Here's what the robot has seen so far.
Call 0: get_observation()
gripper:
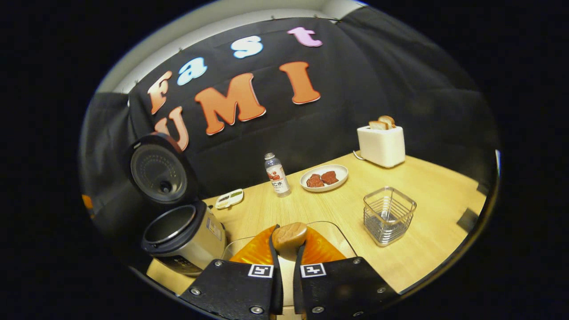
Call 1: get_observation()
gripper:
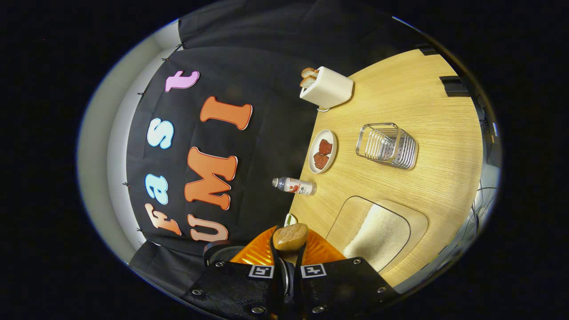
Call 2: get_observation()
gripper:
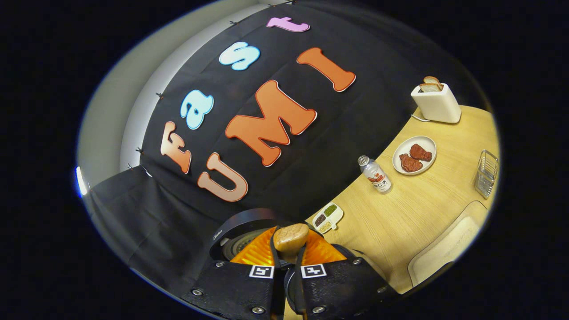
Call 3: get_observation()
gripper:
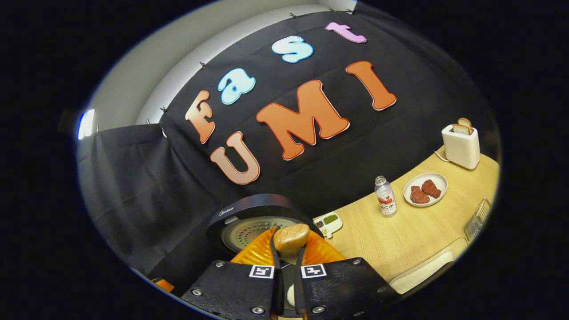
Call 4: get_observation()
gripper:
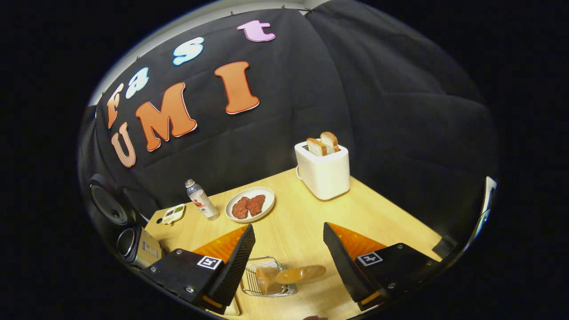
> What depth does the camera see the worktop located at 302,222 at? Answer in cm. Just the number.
37.6
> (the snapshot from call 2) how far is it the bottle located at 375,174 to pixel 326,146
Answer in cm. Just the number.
30.8
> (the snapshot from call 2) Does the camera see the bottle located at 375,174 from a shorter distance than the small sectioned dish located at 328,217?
yes
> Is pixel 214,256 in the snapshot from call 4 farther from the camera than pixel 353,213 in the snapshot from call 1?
no
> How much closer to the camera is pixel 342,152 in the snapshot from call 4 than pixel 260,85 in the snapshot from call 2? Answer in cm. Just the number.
20.4
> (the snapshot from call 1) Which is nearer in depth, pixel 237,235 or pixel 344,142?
pixel 344,142
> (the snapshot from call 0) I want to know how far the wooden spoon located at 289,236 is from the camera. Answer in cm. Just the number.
9.6
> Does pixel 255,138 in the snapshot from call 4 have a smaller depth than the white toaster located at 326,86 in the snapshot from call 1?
no
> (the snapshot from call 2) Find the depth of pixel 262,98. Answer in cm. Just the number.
60.1
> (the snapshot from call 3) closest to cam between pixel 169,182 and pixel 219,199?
pixel 169,182
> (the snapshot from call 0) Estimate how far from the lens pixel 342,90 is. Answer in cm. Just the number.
71.2
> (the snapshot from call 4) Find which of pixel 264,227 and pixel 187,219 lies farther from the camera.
pixel 187,219
